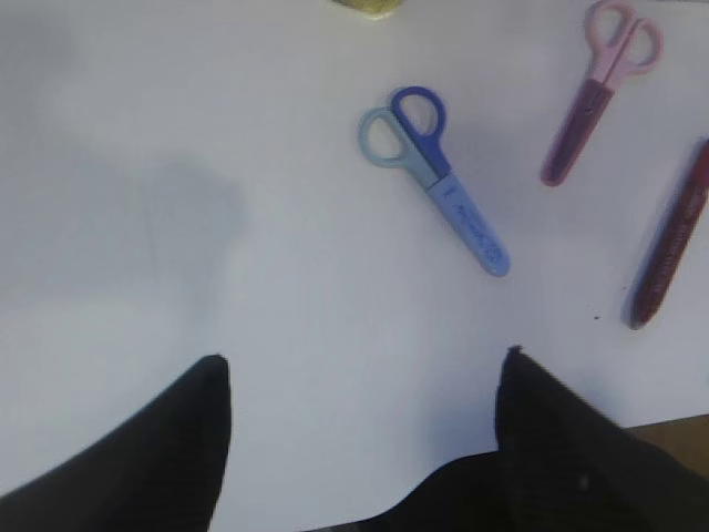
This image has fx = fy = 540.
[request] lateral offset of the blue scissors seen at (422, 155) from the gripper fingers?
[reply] right: 35 mm
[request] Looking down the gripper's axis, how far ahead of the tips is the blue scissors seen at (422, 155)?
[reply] 210 mm
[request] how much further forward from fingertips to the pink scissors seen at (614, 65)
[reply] 253 mm
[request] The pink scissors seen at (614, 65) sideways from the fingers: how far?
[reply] right: 154 mm
